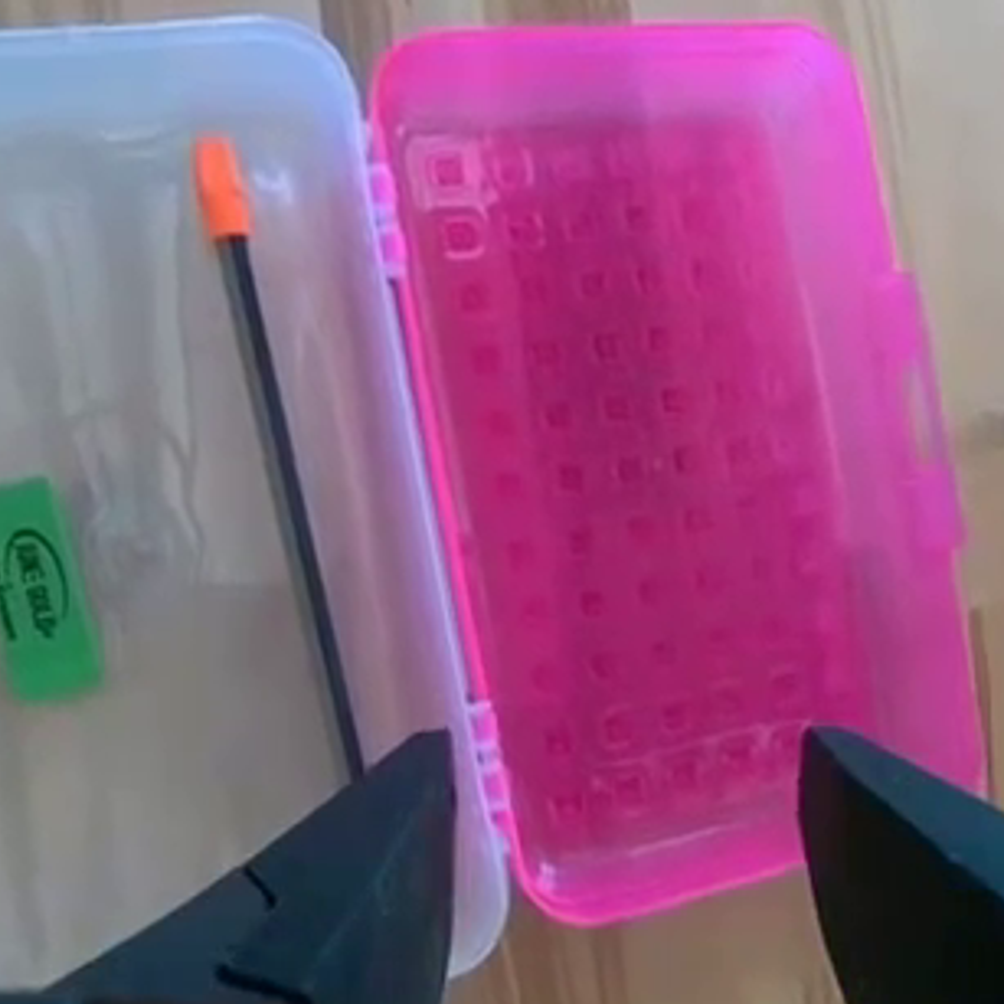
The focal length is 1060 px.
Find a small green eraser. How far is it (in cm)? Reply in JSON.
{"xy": [34, 573], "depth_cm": 24.1}
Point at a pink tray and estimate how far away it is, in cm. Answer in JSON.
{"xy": [678, 394], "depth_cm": 29.7}
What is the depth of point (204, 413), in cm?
25.9
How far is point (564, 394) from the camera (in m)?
0.287
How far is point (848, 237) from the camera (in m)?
0.295
